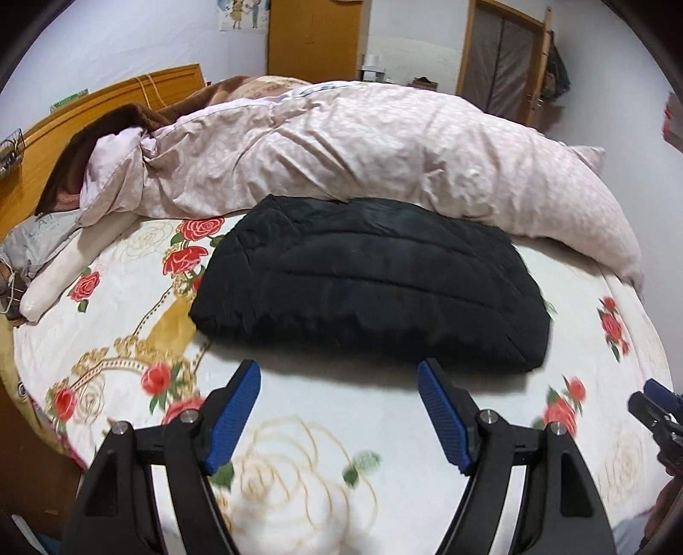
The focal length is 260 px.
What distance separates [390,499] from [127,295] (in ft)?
1.731

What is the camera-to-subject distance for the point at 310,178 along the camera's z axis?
51.7 centimetres

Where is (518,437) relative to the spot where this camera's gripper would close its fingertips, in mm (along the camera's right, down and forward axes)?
(62, 15, -67)

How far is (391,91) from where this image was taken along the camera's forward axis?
539 mm

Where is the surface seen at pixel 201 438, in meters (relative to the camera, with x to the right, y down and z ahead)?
(-0.043, 0.045, 0.065)

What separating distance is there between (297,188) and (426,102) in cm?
42.4

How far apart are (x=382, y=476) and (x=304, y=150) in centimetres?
58.9

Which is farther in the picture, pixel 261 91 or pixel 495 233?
pixel 261 91

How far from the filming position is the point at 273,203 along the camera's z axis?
1.357 feet

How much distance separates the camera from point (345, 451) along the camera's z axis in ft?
0.839

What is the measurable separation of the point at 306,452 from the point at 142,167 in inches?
26.73

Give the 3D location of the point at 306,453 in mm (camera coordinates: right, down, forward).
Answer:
(-35, 178, 252)

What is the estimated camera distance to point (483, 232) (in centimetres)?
38.8

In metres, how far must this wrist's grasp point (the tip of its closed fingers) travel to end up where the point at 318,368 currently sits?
0.207

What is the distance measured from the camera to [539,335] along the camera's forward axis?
0.282 metres

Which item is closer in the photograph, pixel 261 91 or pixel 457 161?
pixel 457 161

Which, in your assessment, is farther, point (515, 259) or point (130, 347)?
point (515, 259)

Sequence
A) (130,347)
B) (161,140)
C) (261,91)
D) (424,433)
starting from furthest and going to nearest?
(261,91) → (161,140) → (130,347) → (424,433)

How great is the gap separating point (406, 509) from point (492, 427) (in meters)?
0.242

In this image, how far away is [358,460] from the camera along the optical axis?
0.249m

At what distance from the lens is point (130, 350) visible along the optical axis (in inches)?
12.03

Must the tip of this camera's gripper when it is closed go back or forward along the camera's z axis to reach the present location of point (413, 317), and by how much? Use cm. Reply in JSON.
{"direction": "forward", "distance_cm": 14.1}

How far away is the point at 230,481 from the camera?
0.217 metres

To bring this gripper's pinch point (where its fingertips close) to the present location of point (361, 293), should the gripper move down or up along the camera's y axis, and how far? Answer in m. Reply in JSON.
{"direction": "up", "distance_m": 0.034}

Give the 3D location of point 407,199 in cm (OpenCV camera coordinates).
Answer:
(15.5, -20.9, 54.7)

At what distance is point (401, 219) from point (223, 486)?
1.352 ft

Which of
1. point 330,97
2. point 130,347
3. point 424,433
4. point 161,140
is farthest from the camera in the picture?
point 330,97
